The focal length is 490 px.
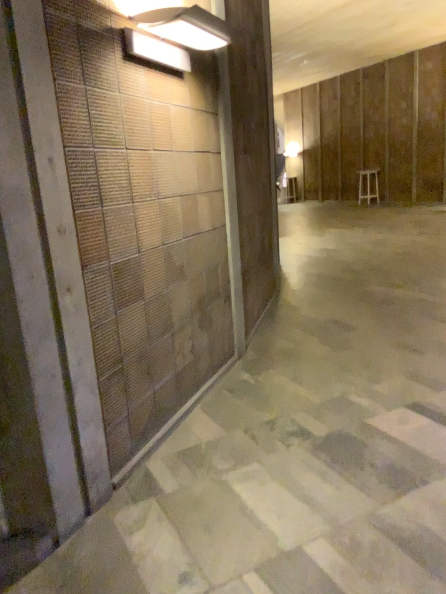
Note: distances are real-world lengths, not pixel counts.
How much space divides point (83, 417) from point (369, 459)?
141 centimetres

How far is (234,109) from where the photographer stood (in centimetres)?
407

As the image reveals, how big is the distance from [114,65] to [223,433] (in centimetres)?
199

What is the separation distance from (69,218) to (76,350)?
1.79ft

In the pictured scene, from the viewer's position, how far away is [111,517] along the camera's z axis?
6.94 feet

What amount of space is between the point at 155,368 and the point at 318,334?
209 cm

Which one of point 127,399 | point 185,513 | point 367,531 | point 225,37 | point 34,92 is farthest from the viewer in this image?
point 225,37

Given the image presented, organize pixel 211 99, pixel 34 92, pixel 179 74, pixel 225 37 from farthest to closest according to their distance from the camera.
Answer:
1. pixel 211 99
2. pixel 179 74
3. pixel 225 37
4. pixel 34 92

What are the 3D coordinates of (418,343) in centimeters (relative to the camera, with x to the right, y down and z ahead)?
(159, 43, 394)

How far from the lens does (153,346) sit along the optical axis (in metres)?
2.61

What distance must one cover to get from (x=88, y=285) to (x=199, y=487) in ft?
3.53

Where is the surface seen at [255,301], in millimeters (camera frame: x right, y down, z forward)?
(321, 107, 4652)

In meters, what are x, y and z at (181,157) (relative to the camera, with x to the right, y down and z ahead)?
(-0.24, -0.79, 2.89)

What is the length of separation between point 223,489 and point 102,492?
1.81 feet

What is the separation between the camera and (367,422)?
278 cm

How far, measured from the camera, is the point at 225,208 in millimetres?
3551

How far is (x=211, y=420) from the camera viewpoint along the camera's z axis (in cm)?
293

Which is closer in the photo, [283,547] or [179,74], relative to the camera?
[283,547]

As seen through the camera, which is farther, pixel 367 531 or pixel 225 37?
pixel 225 37

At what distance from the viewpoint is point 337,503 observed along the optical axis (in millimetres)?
2117

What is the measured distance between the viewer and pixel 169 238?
109 inches

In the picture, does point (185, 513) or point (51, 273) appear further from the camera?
point (185, 513)

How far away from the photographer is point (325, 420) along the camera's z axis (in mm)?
2838
